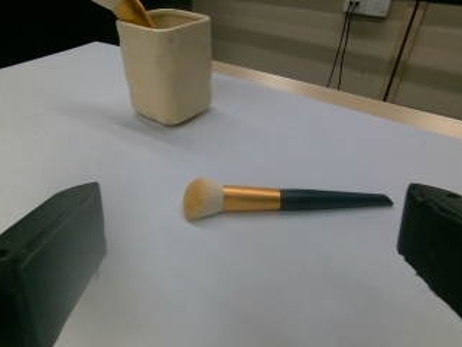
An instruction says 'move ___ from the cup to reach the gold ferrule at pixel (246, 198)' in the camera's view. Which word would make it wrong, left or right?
left
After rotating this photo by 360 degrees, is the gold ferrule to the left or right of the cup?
right
